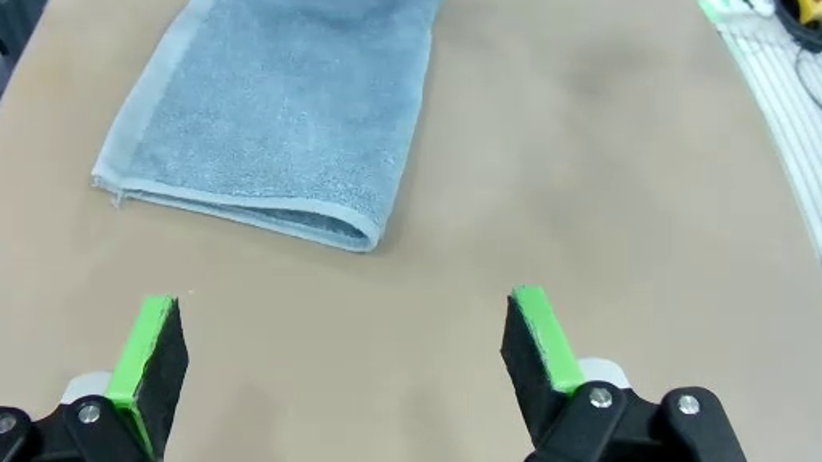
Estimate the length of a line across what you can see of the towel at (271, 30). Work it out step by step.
Actual size ≈ 18.1 cm
Opposite edges: (188, 5), (424, 78)
Apparent size = √((424 − 188)² + (78 − 5)²) = 247 px
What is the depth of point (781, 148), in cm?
59.8
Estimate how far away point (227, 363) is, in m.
0.267
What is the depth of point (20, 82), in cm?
35.8
